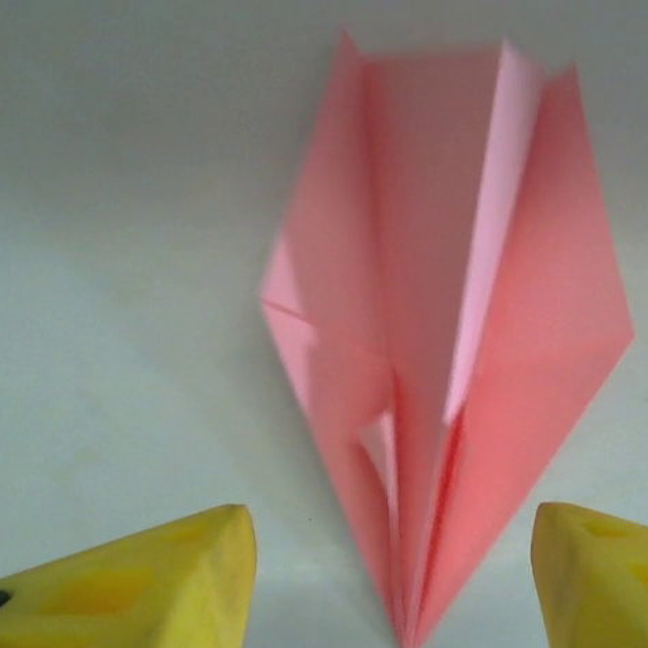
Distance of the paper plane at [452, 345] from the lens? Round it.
0.16 metres.

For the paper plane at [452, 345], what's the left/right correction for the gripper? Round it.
0.02 metres to the right.

